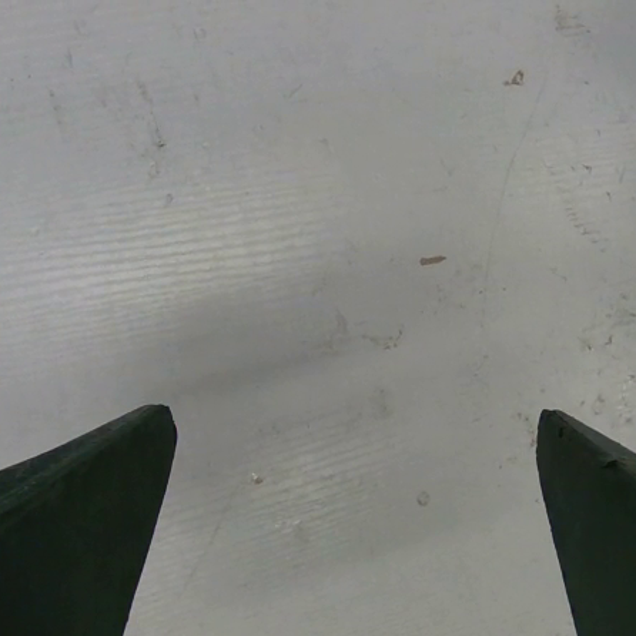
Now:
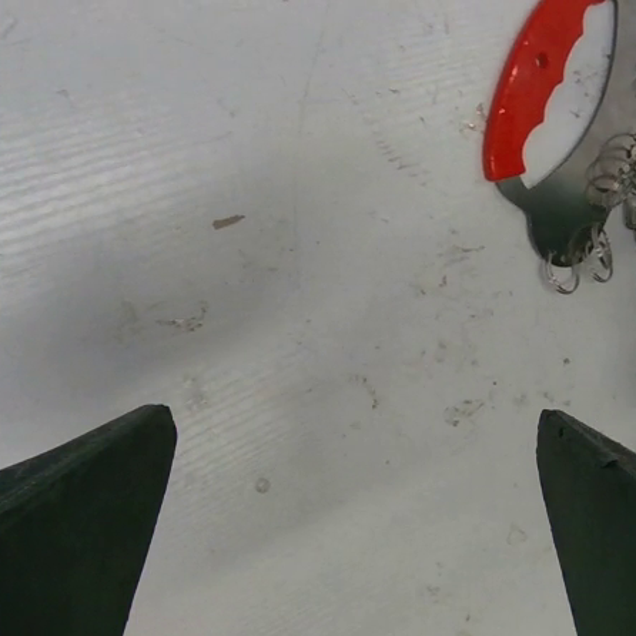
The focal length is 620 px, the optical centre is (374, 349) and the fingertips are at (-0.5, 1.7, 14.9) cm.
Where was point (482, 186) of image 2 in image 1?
out of view
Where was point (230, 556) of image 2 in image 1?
[384, 559]
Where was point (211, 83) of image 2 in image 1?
[437, 146]
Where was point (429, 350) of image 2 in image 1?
[589, 399]
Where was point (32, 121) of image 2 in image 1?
[297, 161]
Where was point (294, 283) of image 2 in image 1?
[479, 321]
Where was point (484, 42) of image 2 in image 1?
out of view
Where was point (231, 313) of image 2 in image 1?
[422, 338]
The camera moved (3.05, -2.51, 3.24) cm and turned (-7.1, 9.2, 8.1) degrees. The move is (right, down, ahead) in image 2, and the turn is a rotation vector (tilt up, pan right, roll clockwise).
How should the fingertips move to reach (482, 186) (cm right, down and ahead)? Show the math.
Match in image 1: out of view, so can't triangulate
Estimated depth ≈ 28.5 cm
Right of the camera = (x − centre x) × depth ÷ focal length = (482 − 374) × 28.5 ÷ 620 = 5.0 cm
Down from the camera = (y − centre y) × depth ÷ focal length = (186 − 349) × 28.5 ÷ 620 = -7.5 cm
Offset = (right, down, depth) − fingertips = (5.0, -7.5, 28.5) − (-0.5, 1.7, 14.9) = (5.5, -9.2, 13.6) cm
If I closed now, would that point be between the fingertips? no
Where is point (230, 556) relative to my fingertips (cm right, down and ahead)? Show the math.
Match in image 1: (384, 559)
Lens distortion: small
With the camera's turn undone = (384, 559) rotated by (7.1, -9.2, -8.1) degrees = (309, 481)
Disparity in x = 309 − 230 = 79 px
Pixels from centre = 309 − 374 = -65 px
Depth = (focal length × move right − pixels from centre × move ahead) ÷ disparity = (620 × 3.05 − (-65) × 3.24) ÷ 79 = (1891 − (-210.6)) ÷ 79 = 2101.6 ÷ 79 = 26.6 cm
Right of the camera = (x − centre x) × depth ÷ focal length = (230 − 374) × 26.6 ÷ 620 = -6.2 cm
Down from the camera = (y − centre y) × depth ÷ focal length = (556 − 349) × 26.6 ÷ 620 = 8.9 cm
Offset = (right, down, depth) − fingertips = (-6.2, 8.9, 26.6) − (-0.5, 1.7, 14.9) = (-5.7, 7.2, 11.7) cm
If I closed now, would that point be between the fingertips? no
